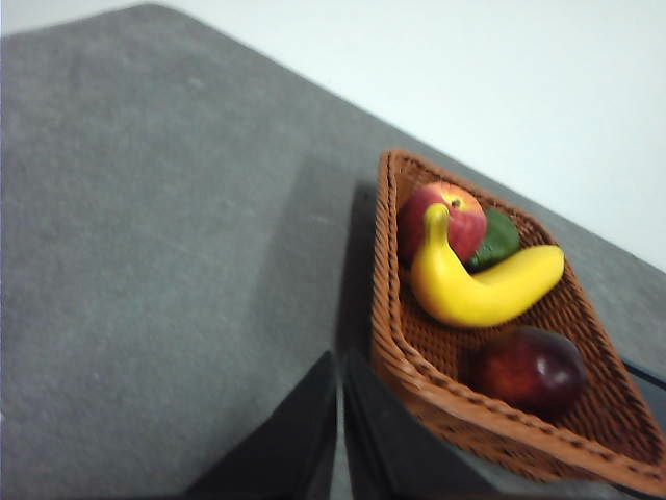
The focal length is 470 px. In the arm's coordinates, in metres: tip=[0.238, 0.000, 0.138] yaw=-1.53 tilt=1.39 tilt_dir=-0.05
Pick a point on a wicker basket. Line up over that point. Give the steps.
Wicker basket: pixel (437, 391)
Spot straight below the gripper: below the picture
Gap right in the picture: about 0.079 m
Gap up in the picture: about 0.067 m
Picture right, in the arm's axes = (cos(yaw), sin(yaw)) = (cos(-1.53), sin(-1.53)) = (0.041, -0.999)
Picture up, in the arm's axes = (-sin(yaw), cos(yaw)) = (0.999, 0.041)
Move = gap right * picture right + gap up * picture up = 0.079 * (0.041, -0.999) + 0.067 * (0.999, 0.041) = (0.070, -0.076) m
Goal = tip + move = (0.238, 0.000) + (0.070, -0.076) = (0.308, -0.076) m
Length of the move = sqrt(0.070^2 + (-0.076)^2) = 0.103 m
Lined up before the move (within 0.02 m)? 0.103 >= 0.02, so no
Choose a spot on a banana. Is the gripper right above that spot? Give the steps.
Banana: pixel (474, 286)
Spot straight below the gripper: below the picture
Gap right in the picture: about 0.129 m
Gap up in the picture: about 0.177 m
Picture right, in the arm's axes = (cos(yaw), sin(yaw)) = (cos(-1.53), sin(-1.53)) = (0.041, -0.999)
Picture up, in the arm's axes = (-sin(yaw), cos(yaw)) = (0.999, 0.041)
Move = gap right * picture right + gap up * picture up = 0.129 * (0.041, -0.999) + 0.177 * (0.999, 0.041) = (0.182, -0.122) m
Goal = tip + move = (0.238, 0.000) + (0.182, -0.122) = (0.420, -0.122) m
Length of the move = sqrt(0.182^2 + (-0.122)^2) = 0.219 m
Lined up (within 0.02 m)? 0.219 >= 0.02, so no
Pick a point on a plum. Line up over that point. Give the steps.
Plum: pixel (530, 370)
Spot straight below the gripper: below the picture
Gap right in the picture: about 0.151 m
Gap up in the picture: about 0.110 m
Picture right, in the arm's axes = (cos(yaw), sin(yaw)) = (cos(-1.53), sin(-1.53)) = (0.041, -0.999)
Picture up, in the arm's axes = (-sin(yaw), cos(yaw)) = (0.999, 0.041)
Move = gap right * picture right + gap up * picture up = 0.151 * (0.041, -0.999) + 0.110 * (0.999, 0.041) = (0.116, -0.146) m
Goal = tip + move = (0.238, 0.000) + (0.116, -0.146) = (0.354, -0.146) m
Length of the move = sqrt(0.116^2 + (-0.146)^2) = 0.186 m
Lined up before the move (within 0.02 m)? 0.186 >= 0.02, so no
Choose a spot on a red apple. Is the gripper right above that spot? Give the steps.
Red apple: pixel (459, 208)
Spot straight below the gripper: below the picture
Gap right in the picture: about 0.117 m
Gap up in the picture: about 0.239 m
Picture right, in the arm's axes = (cos(yaw), sin(yaw)) = (cos(-1.53), sin(-1.53)) = (0.041, -0.999)
Picture up, in the arm's axes = (-sin(yaw), cos(yaw)) = (0.999, 0.041)
Move = gap right * picture right + gap up * picture up = 0.117 * (0.041, -0.999) + 0.239 * (0.999, 0.041) = (0.244, -0.107) m
Goal = tip + move = (0.238, 0.000) + (0.244, -0.107) = (0.482, -0.107) m
Length of the move = sqrt(0.244^2 + (-0.107)^2) = 0.266 m
Lined up (within 0.02 m)? 0.266 >= 0.02, so no
